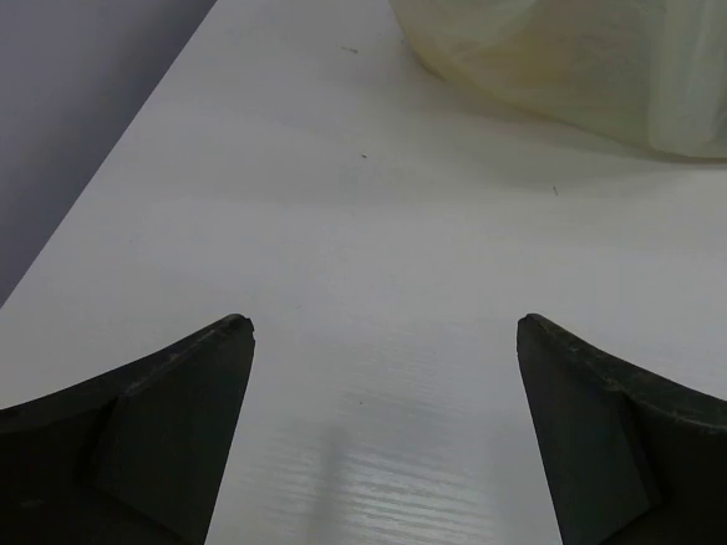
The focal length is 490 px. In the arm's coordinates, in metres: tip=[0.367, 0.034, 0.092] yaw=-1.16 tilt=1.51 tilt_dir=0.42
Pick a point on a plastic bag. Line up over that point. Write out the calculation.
Plastic bag: at (623, 54)
Spot straight below the gripper: (397, 413)
Offset right in the image ≈ 0.118 m
Offset up in the image ≈ 0.158 m
Image right, in the arm's axes = (cos(yaw), sin(yaw)) = (cos(-1.16), sin(-1.16)) = (0.399, -0.917)
Image up, in the arm's axes = (-sin(yaw), cos(yaw)) = (0.917, 0.399)
Move = offset right × image right + offset up × image up = 0.118 × (0.399, -0.917) + 0.158 × (0.917, 0.399) = (0.192, -0.045) m
Target = tip + move = (0.367, 0.034) + (0.192, -0.045) = (0.559, -0.011) m
Length of the move = √(0.192² + (-0.045)²) = 0.197 m
Lined up before moving (within 0.02 m)? 0.197 ≥ 0.02, so no
